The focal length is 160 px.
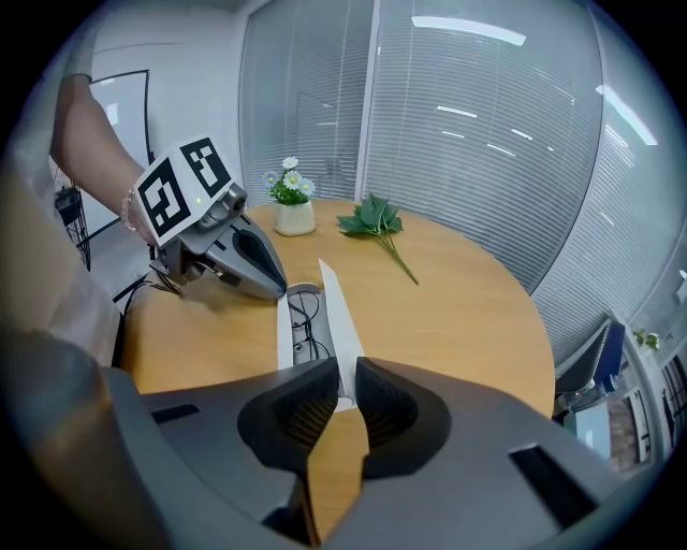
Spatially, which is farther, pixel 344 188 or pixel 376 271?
pixel 344 188

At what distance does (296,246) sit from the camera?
367 mm

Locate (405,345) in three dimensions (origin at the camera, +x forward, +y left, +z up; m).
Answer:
(0.190, -0.077, -0.088)

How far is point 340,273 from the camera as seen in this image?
29.8cm

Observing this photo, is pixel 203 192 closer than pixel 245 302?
Yes

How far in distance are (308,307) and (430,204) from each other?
0.790 metres

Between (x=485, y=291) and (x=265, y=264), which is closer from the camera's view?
(x=265, y=264)

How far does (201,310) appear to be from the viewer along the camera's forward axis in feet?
0.637

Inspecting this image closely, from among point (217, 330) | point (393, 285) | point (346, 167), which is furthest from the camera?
point (346, 167)

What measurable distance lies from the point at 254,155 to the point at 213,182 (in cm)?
142.6

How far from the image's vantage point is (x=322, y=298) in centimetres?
23.1

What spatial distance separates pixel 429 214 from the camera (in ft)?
2.402

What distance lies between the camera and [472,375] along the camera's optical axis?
6.11 inches

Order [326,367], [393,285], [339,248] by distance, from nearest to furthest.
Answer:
1. [326,367]
2. [393,285]
3. [339,248]

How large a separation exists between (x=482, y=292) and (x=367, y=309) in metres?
0.273

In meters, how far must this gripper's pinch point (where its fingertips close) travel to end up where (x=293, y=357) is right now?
0.082

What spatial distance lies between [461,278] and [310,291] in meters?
0.327

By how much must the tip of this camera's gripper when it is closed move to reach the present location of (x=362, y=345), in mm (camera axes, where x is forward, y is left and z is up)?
(81, -29, -32)

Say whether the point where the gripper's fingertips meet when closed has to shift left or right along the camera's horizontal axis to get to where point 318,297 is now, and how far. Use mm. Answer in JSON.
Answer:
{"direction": "left", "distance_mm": 31}

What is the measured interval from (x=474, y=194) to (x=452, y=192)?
0.107 meters

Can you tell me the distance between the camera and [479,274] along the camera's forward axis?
34.8cm

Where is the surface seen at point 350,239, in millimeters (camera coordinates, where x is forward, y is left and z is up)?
(422, -16, 98)

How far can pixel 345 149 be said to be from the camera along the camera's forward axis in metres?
0.763

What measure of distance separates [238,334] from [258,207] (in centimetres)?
62.3

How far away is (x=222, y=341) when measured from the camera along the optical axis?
6.50 inches

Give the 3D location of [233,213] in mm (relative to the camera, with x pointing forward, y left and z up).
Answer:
(161, 129, 73)

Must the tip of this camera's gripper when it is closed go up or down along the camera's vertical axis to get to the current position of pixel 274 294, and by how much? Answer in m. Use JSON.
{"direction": "up", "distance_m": 0.028}
